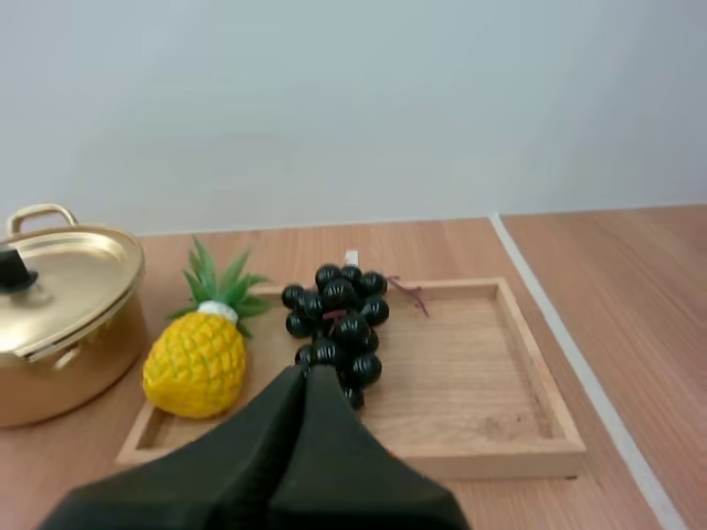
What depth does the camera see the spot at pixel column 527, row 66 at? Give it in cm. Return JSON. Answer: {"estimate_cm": 40.4}
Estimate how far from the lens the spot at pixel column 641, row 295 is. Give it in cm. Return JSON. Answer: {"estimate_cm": 36.7}
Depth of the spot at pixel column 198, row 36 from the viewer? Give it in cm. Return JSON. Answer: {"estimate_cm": 38.7}
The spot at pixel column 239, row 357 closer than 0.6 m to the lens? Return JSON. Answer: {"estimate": true}
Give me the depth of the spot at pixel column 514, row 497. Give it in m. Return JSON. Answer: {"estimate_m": 0.234}
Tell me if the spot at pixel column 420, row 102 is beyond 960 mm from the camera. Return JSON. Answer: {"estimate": false}
